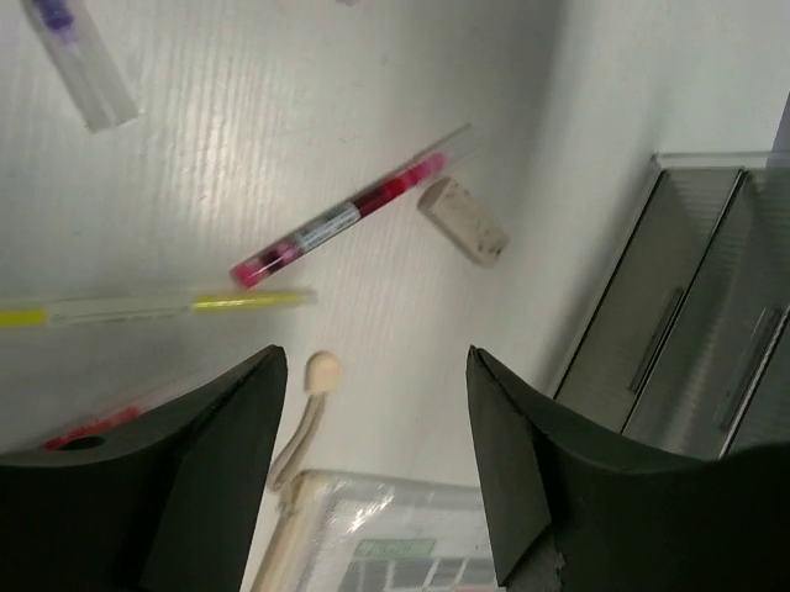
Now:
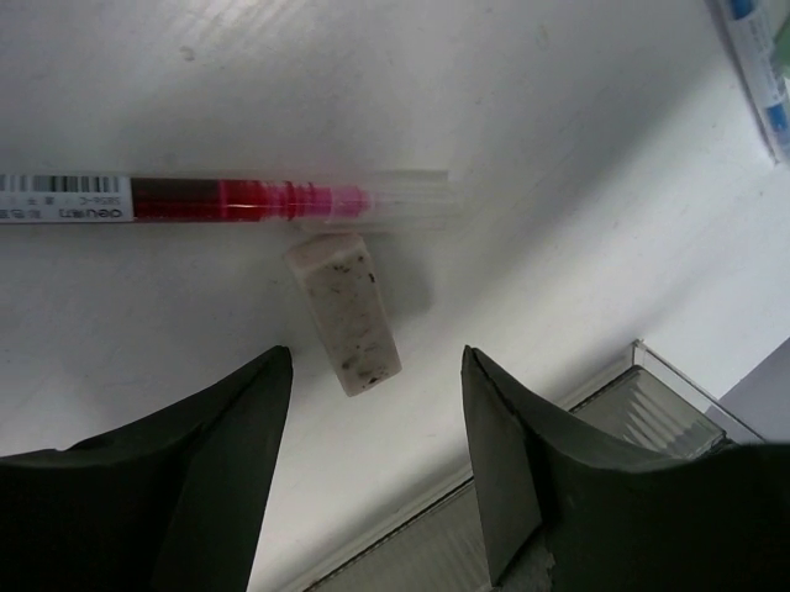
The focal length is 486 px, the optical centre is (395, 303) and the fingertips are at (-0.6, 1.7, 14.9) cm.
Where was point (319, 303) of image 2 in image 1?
[449, 218]
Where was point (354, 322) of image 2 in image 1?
[470, 221]
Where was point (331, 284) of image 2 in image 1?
[449, 205]
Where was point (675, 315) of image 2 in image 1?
[671, 119]
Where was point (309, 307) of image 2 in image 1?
[446, 224]
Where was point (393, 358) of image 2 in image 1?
[501, 233]
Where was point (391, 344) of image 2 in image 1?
[496, 225]
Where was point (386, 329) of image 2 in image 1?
[490, 218]
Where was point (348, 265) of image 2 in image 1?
[452, 191]
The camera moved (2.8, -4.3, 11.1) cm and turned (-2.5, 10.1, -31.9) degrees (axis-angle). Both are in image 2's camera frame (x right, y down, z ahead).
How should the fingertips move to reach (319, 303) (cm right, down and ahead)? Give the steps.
In image 1: (449, 218)
Lens distortion: small
Corrected for the turn = (449, 218) rotated by (2.5, -10.1, 31.9) degrees = (410, 216)
Shift in x = 410 − 319 = 91 px
Pixels from centre = 410 − 395 = 15 px
Depth = (focal length × move right − pixels from centre × move ahead) / shift = (486 × 2.8 − 15 × 11.1) / 91 = (1360.8 − 166.5) / 91 = 1194.3 / 91 = 13.1 cm
Right of the camera = (x − centre x) × depth / focal length = (319 − 395) × 13.1 / 486 = -2.0 cm
Down from the camera = (y − centre y) × depth / focal length = (303 − 303) × 13.1 / 486 = 0.0 cm
From the fingertips = (right, down, depth) − fingertips = (-2.0, 0.0, 13.1) − (-0.6, 1.7, 14.9) = (-1.4, -1.7, -1.8) cm
Between the fingers? no
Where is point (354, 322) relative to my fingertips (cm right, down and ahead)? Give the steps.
In image 1: (470, 221)
Lens distortion: small
Corrected for the turn = (470, 221) rotated by (2.5, -10.1, 31.9) degrees = (425, 230)
Shift in y = 230 − 322 = -92 px
Pixels from centre = 230 − 303 = -73 px
Depth = (focal length × move down − pixels from centre × move ahead) / shift = (486 × (-4.3) − (-73) × 11.1) / (-92) = (-2089.8 − (-810.3)) / (-92) = -1279.5 / (-92) = 13.9 cm
Right of the camera = (x − centre x) × depth / focal length = (354 − 395) × 13.9 / 486 = -1.2 cm
Down from the camera = (y − centre y) × depth / focal length = (322 − 303) × 13.9 / 486 = 0.5 cm
From the fingertips = (right, down, depth) − fingertips = (-1.2, 0.5, 13.9) − (-0.6, 1.7, 14.9) = (-0.6, -1.2, -1.0) cm
Between the fingers? maybe
